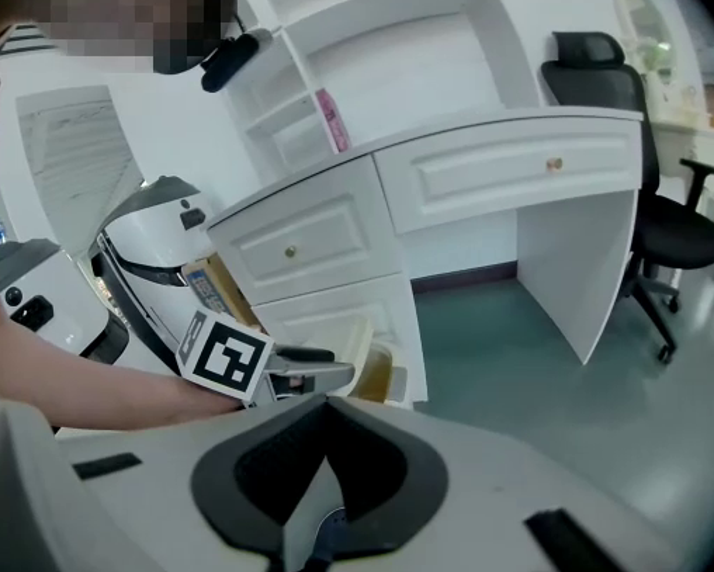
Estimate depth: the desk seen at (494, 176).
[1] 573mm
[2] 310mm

2

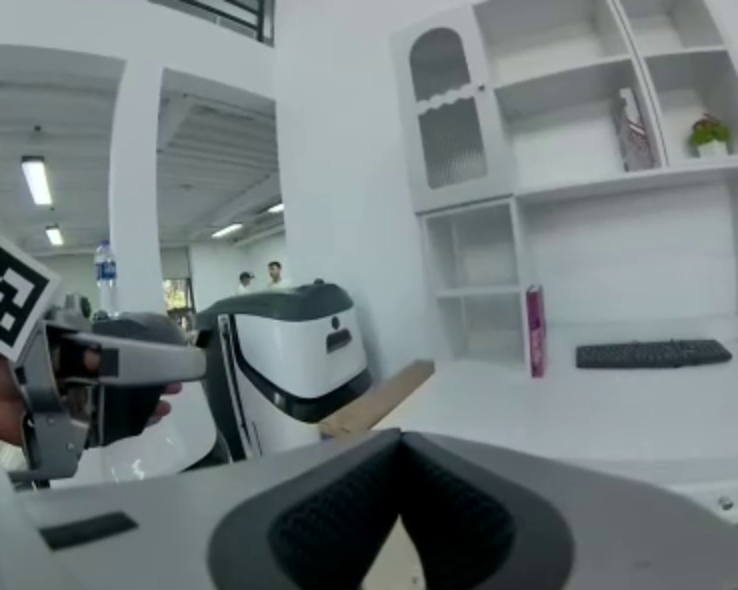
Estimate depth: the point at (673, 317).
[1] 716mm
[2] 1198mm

1

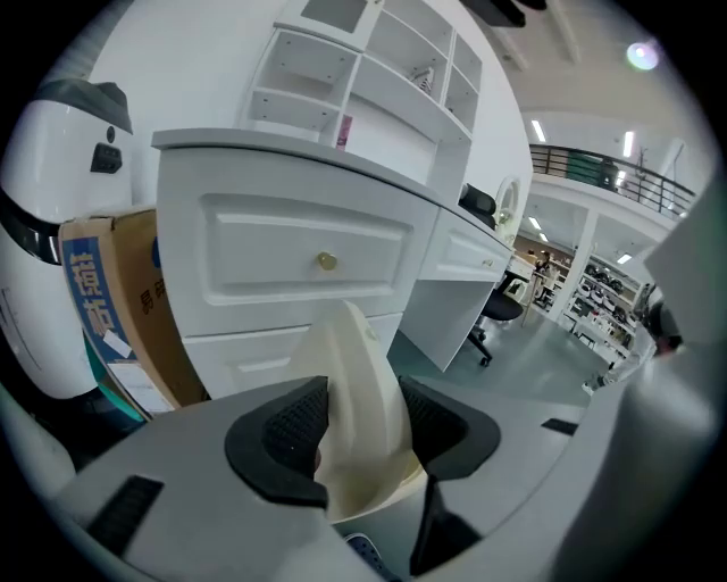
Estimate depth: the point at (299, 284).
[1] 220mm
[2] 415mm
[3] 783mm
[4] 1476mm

1

